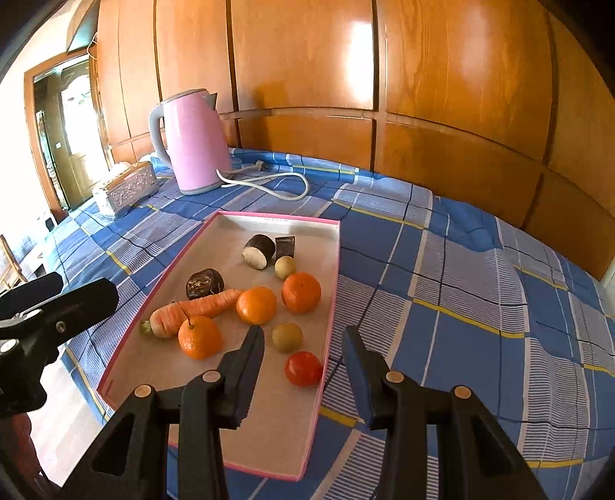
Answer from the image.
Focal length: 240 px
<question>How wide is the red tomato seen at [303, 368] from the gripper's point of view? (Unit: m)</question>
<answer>0.031</answer>
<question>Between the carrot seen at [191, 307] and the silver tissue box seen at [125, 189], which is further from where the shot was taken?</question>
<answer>silver tissue box</answer>
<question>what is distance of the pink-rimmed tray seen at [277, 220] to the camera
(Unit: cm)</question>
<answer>33.2</answer>
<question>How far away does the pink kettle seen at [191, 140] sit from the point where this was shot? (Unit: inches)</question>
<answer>16.1</answer>
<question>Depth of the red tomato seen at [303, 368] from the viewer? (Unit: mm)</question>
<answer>170</answer>
